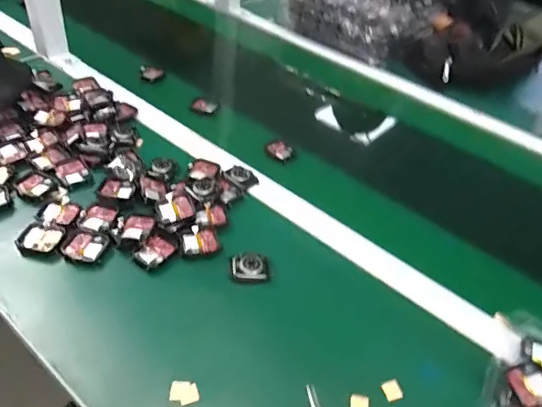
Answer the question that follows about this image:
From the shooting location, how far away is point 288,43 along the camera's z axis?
102.4cm

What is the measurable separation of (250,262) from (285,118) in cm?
70.5

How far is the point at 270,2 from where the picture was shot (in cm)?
110.5

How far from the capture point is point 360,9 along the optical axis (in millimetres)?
944

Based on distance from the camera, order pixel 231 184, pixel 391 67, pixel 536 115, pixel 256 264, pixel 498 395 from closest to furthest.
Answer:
pixel 498 395 → pixel 256 264 → pixel 231 184 → pixel 536 115 → pixel 391 67

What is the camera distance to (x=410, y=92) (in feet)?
3.022

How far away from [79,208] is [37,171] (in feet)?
0.306

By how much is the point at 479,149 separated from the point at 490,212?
13.1cm

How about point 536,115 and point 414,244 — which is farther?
point 536,115

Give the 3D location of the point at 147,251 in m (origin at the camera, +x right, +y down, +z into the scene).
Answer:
(-0.133, 0.052, 0.494)

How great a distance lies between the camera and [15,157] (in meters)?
0.584

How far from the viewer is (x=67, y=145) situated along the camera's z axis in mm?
603

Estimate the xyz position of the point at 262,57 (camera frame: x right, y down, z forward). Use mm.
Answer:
(-20, -342, 1069)

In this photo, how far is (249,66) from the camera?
1.101 metres

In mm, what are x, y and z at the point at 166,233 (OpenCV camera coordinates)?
(-118, 33, 512)

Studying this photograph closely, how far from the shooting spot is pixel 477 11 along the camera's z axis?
119.9cm

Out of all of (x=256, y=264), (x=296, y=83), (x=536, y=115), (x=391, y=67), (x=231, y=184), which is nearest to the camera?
(x=256, y=264)

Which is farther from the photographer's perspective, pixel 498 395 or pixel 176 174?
pixel 176 174

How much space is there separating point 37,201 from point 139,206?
120 mm

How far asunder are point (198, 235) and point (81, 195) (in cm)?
15.5

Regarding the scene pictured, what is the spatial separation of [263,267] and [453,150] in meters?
0.597

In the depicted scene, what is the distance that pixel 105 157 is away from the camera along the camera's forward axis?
0.595 meters

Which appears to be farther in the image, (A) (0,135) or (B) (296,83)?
(B) (296,83)
